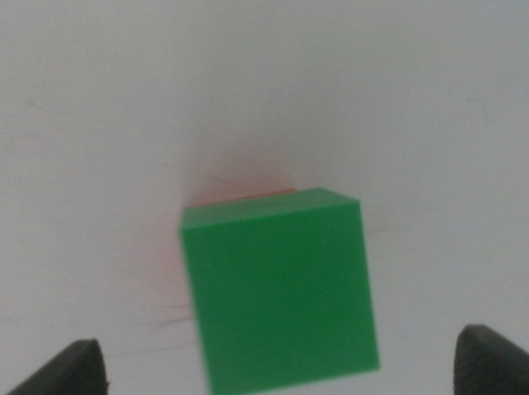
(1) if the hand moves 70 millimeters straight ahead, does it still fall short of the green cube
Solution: No
